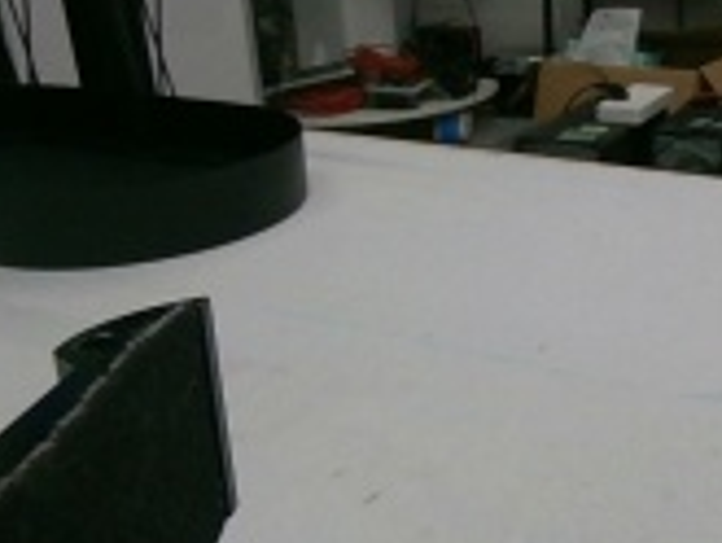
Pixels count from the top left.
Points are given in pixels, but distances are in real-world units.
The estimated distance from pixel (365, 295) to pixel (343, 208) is 10 cm.
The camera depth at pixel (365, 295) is 35 cm.
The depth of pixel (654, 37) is 281 cm.
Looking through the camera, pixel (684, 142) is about 172 cm away.
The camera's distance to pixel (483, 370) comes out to 28 cm.
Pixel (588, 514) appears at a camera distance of 21 cm.
